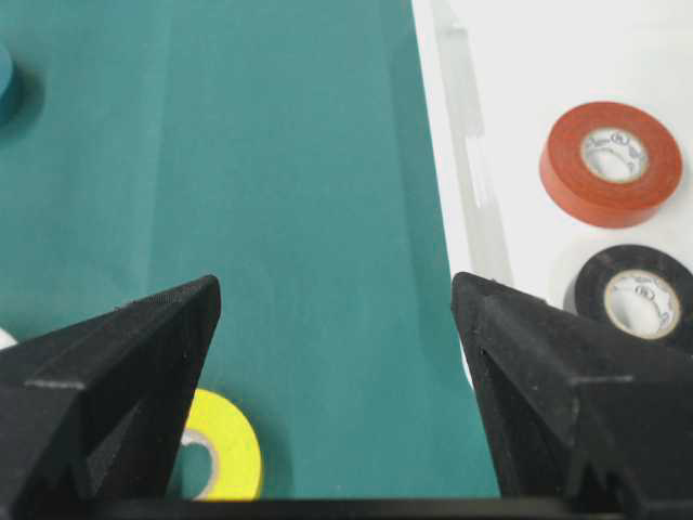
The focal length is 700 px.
Q1. Guess how far point <649, 23> is from the lens.
a) 44.4 centimetres
b) 93.4 centimetres
c) 196.3 centimetres
d) 412.7 centimetres
A1. a) 44.4 centimetres

Q2. Which lies at the greater depth: point <470, 281> or point <400, 407>?
a) point <470, 281>
b) point <400, 407>
A2. b) point <400, 407>

Q3. Is point <683, 365> nearer than 5 centimetres to the camera or not?
a) No
b) Yes
A3. a) No

Q4. the depth at point <390, 101>?
a) 41.5 centimetres
b) 78.8 centimetres
A4. a) 41.5 centimetres

Q5. camera to point <570, 300> distance pls
a) 21.4 centimetres
b) 12.9 centimetres
c) 58.5 centimetres
d) 35.4 centimetres
A5. d) 35.4 centimetres

Q6. Estimate the distance from the camera to point <38, 77>.
a) 224.7 centimetres
b) 128.3 centimetres
c) 73.2 centimetres
d) 41.8 centimetres
A6. d) 41.8 centimetres

